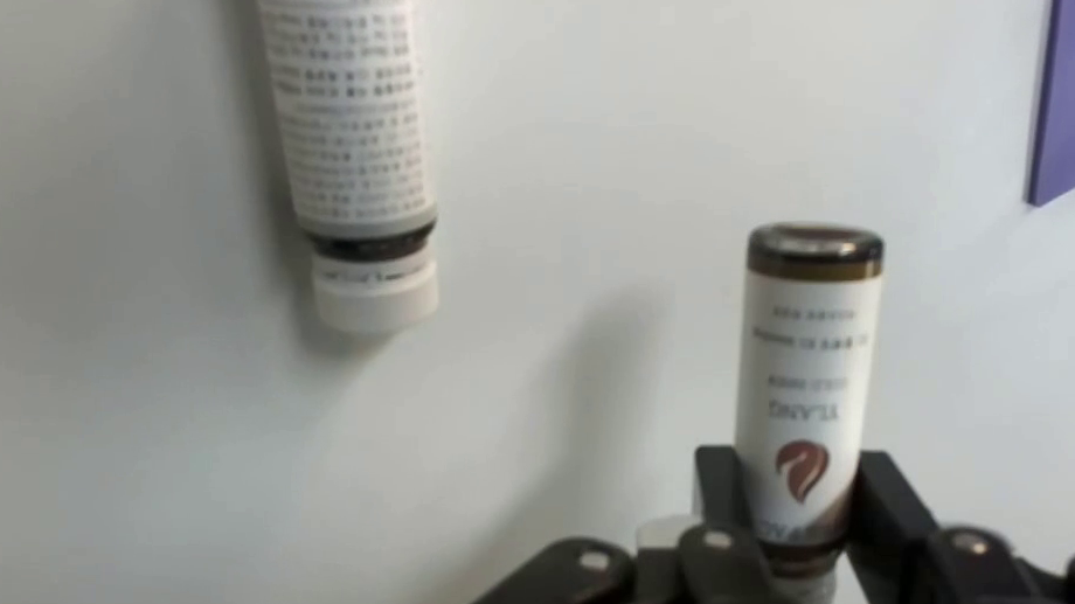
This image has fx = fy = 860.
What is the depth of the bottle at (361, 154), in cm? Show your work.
True size ~ 2.2 cm
Opposite edges: (286, 163), (423, 148)
Size in the image = sqrt((423 - 286)**2 + (163 - 148)**2) = 138 px
Distance = focal length * true size / size in the image = 860 * 2.2 / 138 = 13.7 cm
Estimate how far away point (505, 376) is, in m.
0.199
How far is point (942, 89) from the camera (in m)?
0.223
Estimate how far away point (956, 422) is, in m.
0.308
